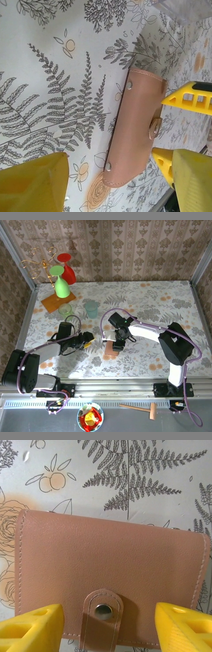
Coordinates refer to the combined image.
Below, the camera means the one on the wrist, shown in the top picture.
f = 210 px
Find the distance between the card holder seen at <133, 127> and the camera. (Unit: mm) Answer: about 180 millimeters
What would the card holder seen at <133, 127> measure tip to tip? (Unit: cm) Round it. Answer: about 11 centimeters
